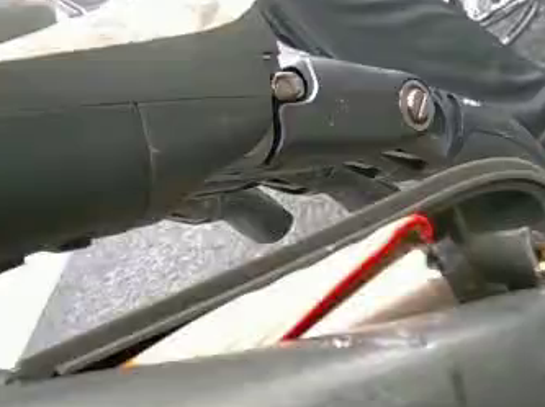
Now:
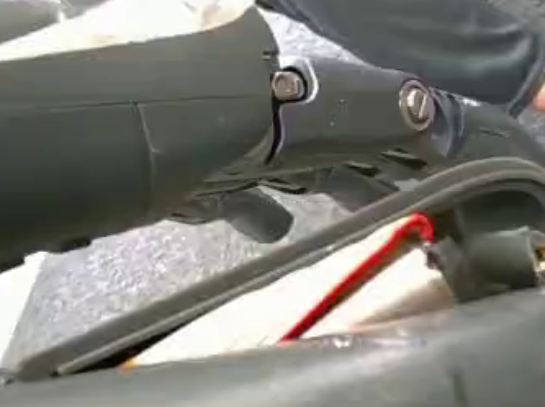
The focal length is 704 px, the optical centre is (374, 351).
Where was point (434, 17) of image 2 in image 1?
[458, 61]
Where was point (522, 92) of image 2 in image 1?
[542, 139]
